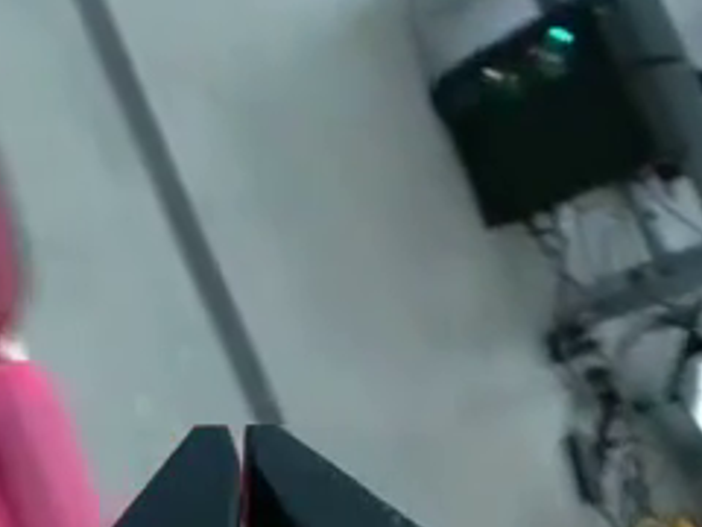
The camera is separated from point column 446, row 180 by 2.71 m.
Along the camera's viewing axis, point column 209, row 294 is 1.85 m out.
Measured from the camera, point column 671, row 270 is 2.89 m away.
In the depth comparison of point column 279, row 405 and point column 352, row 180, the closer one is point column 279, row 405.
